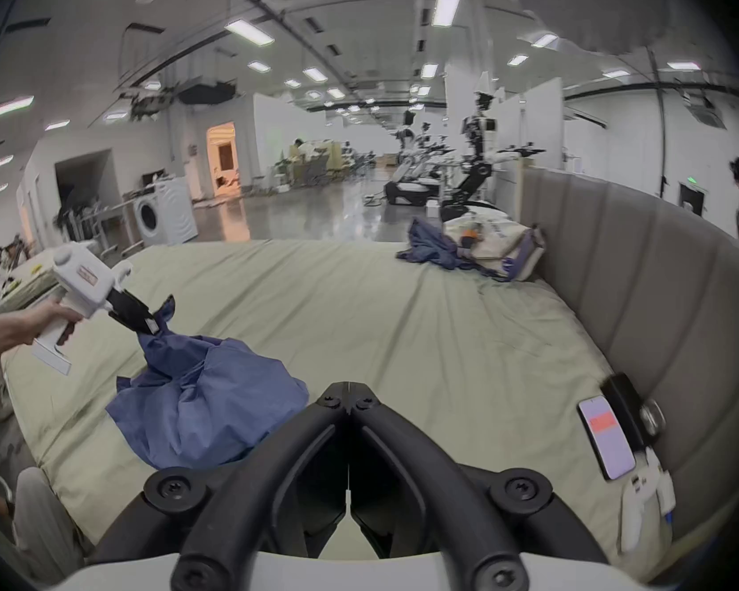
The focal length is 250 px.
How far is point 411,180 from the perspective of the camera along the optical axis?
13.391ft

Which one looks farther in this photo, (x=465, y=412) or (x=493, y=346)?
(x=493, y=346)

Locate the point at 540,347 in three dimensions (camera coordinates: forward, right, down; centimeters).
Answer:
(45.2, 36.3, 11.4)

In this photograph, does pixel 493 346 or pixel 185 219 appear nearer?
pixel 493 346

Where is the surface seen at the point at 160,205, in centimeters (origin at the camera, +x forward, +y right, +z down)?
(210.1, -239.6, -101.4)

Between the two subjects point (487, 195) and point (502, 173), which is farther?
point (487, 195)

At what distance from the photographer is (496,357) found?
444 millimetres

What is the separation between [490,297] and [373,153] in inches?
268.54

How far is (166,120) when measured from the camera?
14.943 feet

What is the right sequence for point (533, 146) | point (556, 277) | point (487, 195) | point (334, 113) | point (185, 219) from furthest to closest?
point (334, 113), point (487, 195), point (185, 219), point (533, 146), point (556, 277)

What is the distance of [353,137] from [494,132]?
552.6cm

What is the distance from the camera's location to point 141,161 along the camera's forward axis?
4.247 metres

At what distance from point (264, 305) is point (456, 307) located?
0.477m

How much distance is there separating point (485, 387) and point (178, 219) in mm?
3454

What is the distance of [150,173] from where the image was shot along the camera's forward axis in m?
4.642

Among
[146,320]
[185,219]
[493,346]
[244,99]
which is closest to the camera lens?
[146,320]

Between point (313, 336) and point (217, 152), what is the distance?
8187mm

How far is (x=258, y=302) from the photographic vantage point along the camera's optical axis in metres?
0.610

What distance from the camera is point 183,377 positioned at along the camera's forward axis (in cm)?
33.3

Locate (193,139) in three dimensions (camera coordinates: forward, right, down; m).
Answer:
(5.366, -5.241, -4.706)

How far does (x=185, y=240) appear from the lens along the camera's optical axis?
2619mm

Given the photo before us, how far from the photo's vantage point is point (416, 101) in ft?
18.669

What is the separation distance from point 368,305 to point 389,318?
7.2cm
